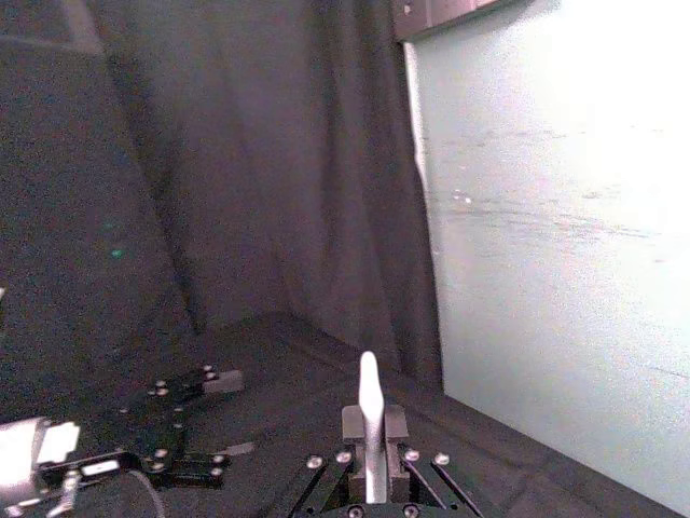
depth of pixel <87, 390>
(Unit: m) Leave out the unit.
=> 0.674
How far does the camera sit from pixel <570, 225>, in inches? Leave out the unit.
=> 25.1
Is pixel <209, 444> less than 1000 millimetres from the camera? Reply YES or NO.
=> YES.
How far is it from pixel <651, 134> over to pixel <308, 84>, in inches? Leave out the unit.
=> 20.9
